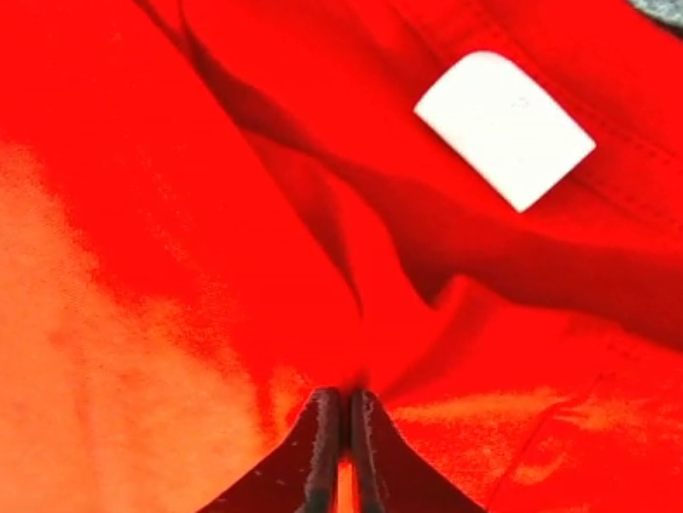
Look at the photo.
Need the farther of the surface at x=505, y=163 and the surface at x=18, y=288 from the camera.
The surface at x=18, y=288 is further away.
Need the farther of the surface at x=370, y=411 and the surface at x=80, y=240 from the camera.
The surface at x=80, y=240 is further away.
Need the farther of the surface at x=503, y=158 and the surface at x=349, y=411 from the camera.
The surface at x=349, y=411 is further away.
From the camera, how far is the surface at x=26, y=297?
Somewhere near 173 mm.
